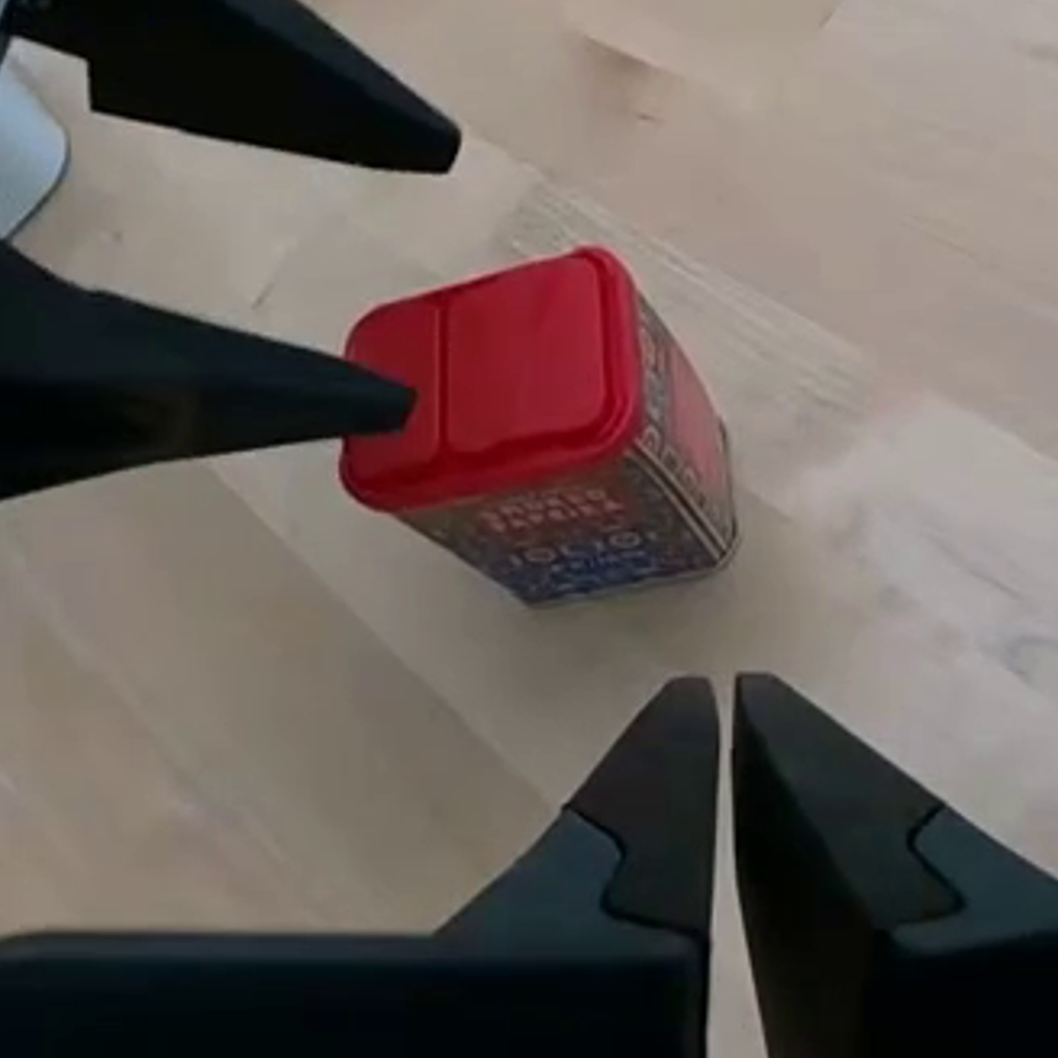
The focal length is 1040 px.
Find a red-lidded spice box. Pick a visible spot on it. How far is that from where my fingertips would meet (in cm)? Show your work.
Where the fingertips would meet: at (713, 707), depth ≈ 10.9 cm
Red-lidded spice box: at (553, 466), depth ≈ 19.9 cm
Forward = object depth − fingertip depth = 19.9 − 10.9 = 9.0 cm
Right of the fingertips ≈ -2.2 cm
Down from the fingertips ≈ -3.1 cm
Straight-line distance = √(forward² + right² + down²) = √(9.0² + (-2.2)² + (-3.1)²) = 9.8 cm
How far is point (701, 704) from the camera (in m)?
0.096
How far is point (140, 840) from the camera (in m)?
0.302
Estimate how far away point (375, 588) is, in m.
0.300
